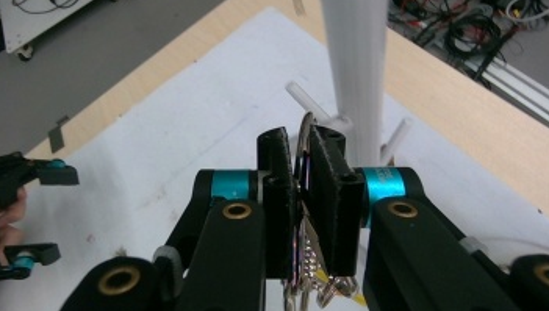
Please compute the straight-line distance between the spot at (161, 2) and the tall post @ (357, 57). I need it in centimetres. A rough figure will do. 174
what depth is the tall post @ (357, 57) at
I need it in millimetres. 111
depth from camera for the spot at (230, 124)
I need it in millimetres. 405
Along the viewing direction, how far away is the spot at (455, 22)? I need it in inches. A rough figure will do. 44
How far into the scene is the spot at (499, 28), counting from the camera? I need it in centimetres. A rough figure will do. 105
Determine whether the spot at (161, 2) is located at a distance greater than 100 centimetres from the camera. yes
